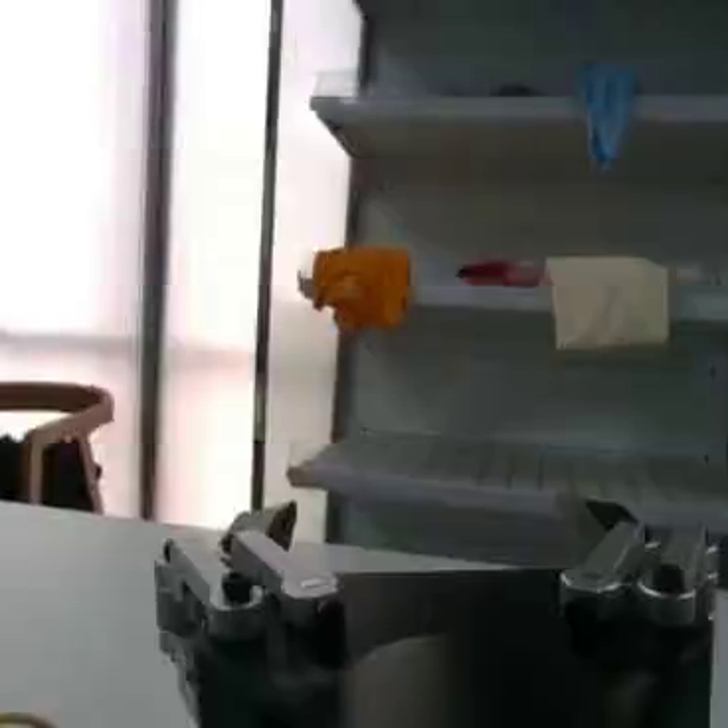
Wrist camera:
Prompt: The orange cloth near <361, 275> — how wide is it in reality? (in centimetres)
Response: The orange cloth near <361, 275>: about 17.7 cm.

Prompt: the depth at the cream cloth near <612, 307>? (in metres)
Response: 1.119 m from the camera.

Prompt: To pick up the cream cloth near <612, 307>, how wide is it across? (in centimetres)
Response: Just about 19.1 cm.

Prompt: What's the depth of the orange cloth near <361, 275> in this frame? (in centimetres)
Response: The depth is 118.5 cm.

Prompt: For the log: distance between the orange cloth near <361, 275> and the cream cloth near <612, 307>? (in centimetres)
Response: About 44.4 cm, straight-line.

